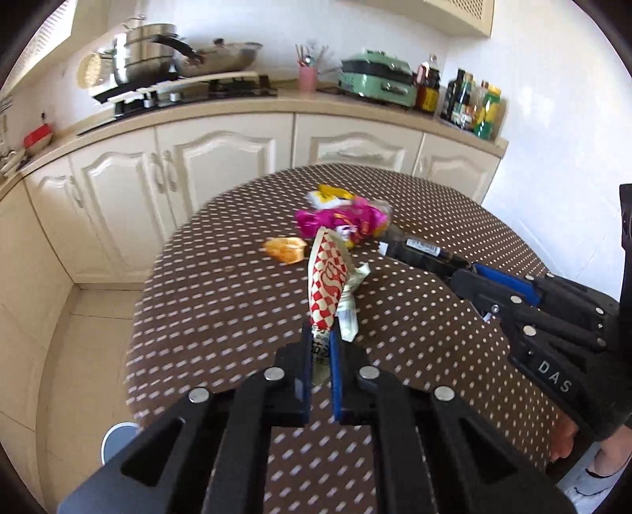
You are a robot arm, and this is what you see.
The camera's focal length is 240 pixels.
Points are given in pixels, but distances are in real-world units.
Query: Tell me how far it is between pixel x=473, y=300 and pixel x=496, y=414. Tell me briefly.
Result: ~10.6 cm
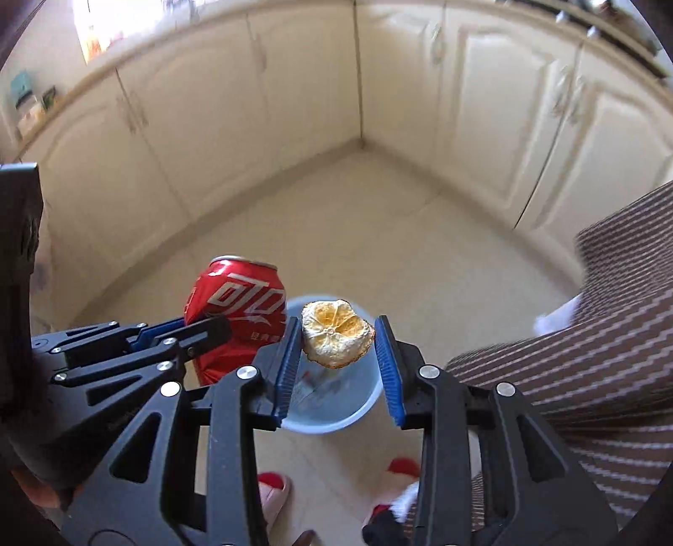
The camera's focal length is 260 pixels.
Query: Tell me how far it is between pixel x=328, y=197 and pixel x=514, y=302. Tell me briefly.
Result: ~78.1 cm
